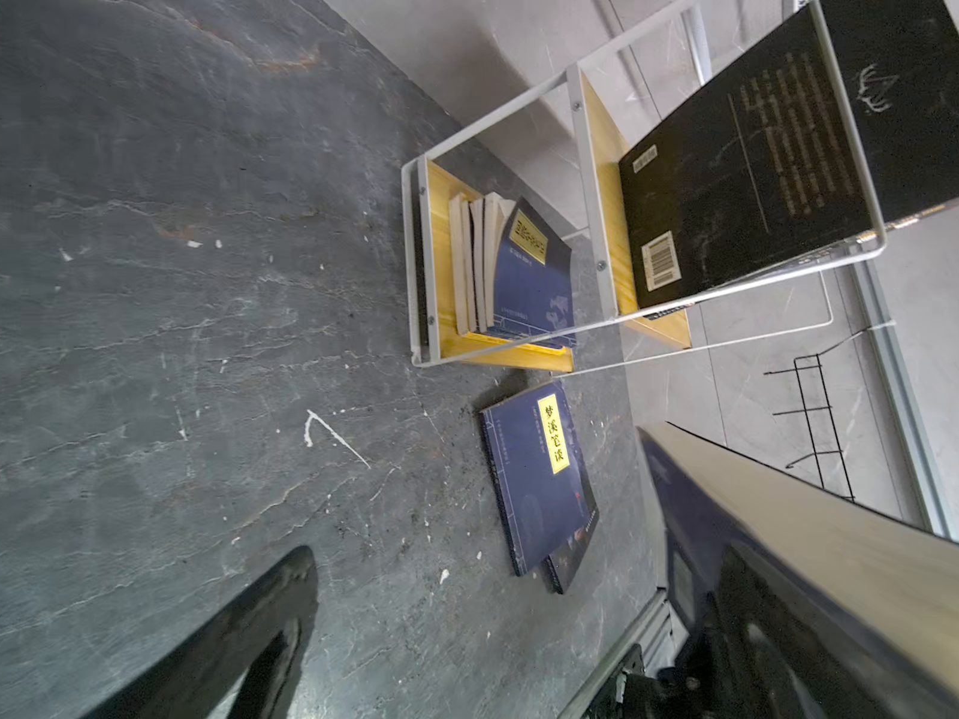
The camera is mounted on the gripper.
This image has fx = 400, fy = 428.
Swinging the camera to the right, is the barcode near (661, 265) lost from view later or earlier than the middle of the current shot?
later
If the barcode had to be moved to sit on the centre marker, should it go right or left?
left
